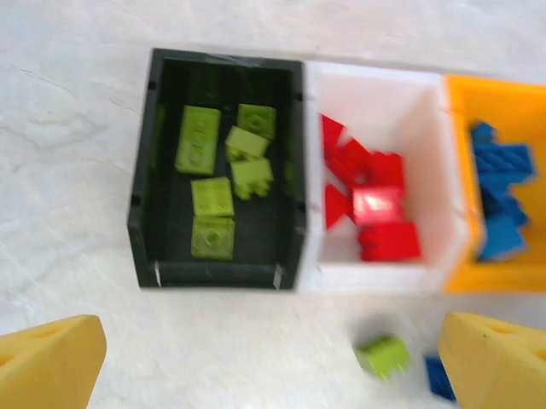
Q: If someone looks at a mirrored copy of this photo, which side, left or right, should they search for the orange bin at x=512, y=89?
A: Left.
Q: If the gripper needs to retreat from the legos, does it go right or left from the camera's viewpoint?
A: Right.
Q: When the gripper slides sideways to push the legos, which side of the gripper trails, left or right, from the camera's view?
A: Right.
